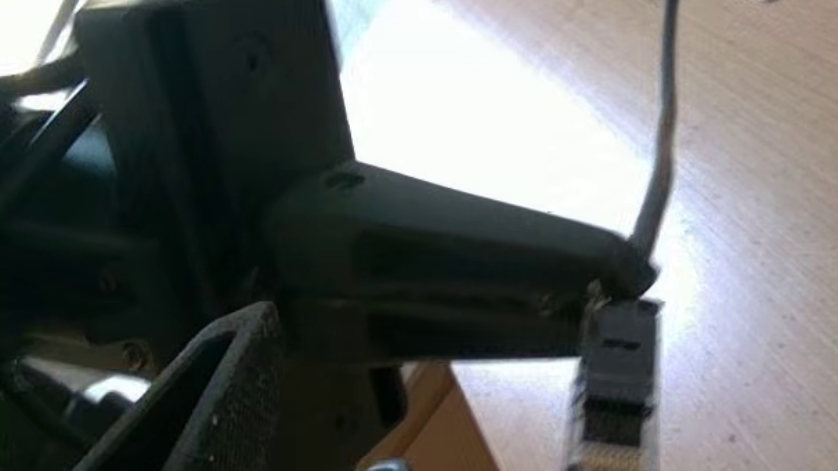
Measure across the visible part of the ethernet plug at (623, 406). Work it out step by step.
True size ≈ 1.1 cm
Edges: (573, 401), (654, 410)
Size in pixels = √((654 - 573)² + (410 - 401)²) = 81 px
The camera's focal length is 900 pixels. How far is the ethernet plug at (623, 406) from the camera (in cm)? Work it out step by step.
Depth = focal length · true size / size in pixels = 900 · 1.1 / 81 = 12.2 cm
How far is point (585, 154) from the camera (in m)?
0.62
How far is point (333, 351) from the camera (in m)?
0.18
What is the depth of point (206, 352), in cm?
10.4
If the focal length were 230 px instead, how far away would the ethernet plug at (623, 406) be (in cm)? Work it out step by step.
Depth = focal length · true size / size in pixels = 230 · 1.1 / 81 = 3.1 cm
